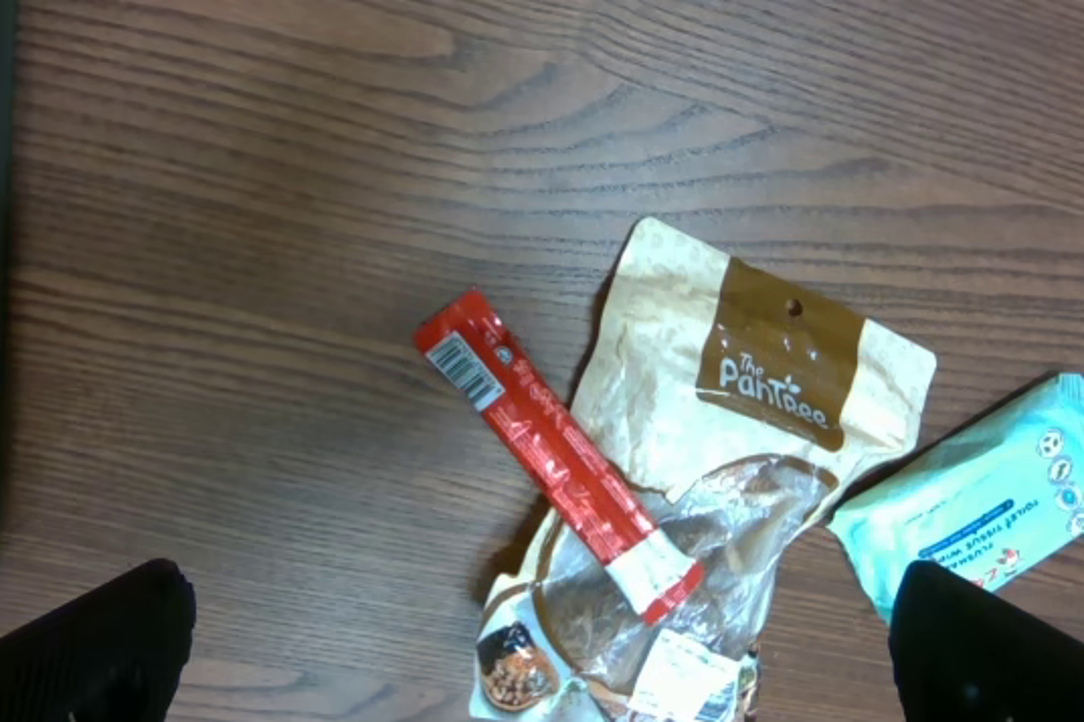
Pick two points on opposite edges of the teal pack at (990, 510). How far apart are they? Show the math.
Physical size ~ 7.3 cm
Opposite edges: (945, 439), (1027, 569)
Size in pixels = sqrt((1027 - 945)**2 + (569 - 439)**2) = 154 px
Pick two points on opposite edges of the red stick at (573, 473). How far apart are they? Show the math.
Physical size ~ 15.7 cm
Opposite edges: (442, 311), (680, 605)
Size in pixels = sqrt((680 - 442)**2 + (605 - 311)**2) = 378 px
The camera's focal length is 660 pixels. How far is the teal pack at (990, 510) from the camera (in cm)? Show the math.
Depth = focal length * physical size / size in pixels = 660 * 7.3 / 154 = 31.3 cm
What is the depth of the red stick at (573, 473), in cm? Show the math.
Depth = focal length * physical size / size in pixels = 660 * 15.7 / 378 = 27.4 cm
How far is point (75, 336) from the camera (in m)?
0.25
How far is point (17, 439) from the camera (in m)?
0.26
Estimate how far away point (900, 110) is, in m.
0.27
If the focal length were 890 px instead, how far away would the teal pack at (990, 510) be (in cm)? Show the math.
Depth = focal length * physical size / size in pixels = 890 * 7.3 / 154 = 42.2 cm
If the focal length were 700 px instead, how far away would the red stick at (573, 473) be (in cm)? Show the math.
Depth = focal length * physical size / size in pixels = 700 * 15.7 / 378 = 29.1 cm
